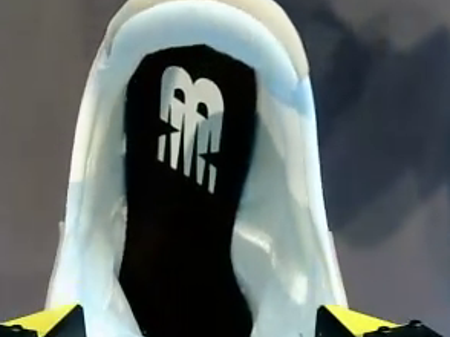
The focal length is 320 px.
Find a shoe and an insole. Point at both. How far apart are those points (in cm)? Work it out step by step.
Shoe: at (219, 109), depth ≈ 13.9 cm
Insole: at (189, 94), depth ≈ 13.7 cm
Difference across the image ≈ 1.5 cm
Depth difference = 13.9 − 13.7 = 0.2 cm
Straight-line distance = √(difference across the image² + depth difference²) = √(1.5² + 0.2²) = 1.5 cm
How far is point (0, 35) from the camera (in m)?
0.159
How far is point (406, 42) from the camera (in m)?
0.168
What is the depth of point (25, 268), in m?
0.216
